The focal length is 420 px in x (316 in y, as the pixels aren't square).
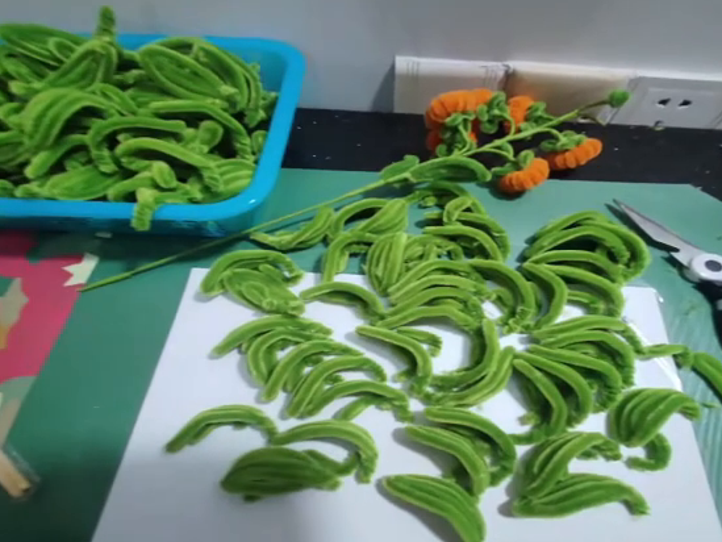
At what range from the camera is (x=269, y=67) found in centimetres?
32.5

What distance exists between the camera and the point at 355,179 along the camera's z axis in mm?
333

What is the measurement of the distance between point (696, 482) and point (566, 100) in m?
0.344

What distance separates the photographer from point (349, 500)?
193mm

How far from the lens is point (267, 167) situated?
0.251 metres

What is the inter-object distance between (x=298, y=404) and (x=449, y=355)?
0.092 meters

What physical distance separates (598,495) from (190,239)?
0.304 metres

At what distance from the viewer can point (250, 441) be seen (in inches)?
8.41

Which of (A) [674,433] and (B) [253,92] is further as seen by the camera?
(B) [253,92]

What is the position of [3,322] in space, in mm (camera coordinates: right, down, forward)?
(-216, 43, 263)

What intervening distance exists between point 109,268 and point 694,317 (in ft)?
1.227

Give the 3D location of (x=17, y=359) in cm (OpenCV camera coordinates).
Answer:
(-19.8, 6.9, 24.8)

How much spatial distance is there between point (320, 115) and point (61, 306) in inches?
10.72

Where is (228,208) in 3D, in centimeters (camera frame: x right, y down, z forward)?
(-7.1, -4.4, 23.7)

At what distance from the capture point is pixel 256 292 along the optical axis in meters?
0.255

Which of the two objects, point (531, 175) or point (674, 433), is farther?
point (531, 175)

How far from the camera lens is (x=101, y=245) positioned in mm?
299

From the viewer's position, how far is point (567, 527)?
0.184 meters

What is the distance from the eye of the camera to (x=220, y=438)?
8.44 inches

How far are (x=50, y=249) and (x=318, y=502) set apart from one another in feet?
0.891
